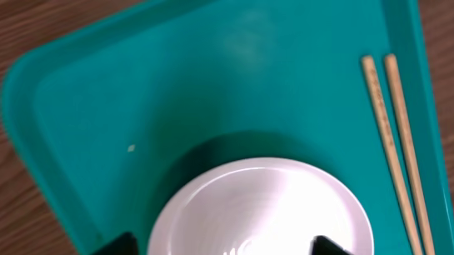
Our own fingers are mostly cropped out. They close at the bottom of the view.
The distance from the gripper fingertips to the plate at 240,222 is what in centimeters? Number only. 14.2
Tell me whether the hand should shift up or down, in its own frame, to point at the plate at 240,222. down
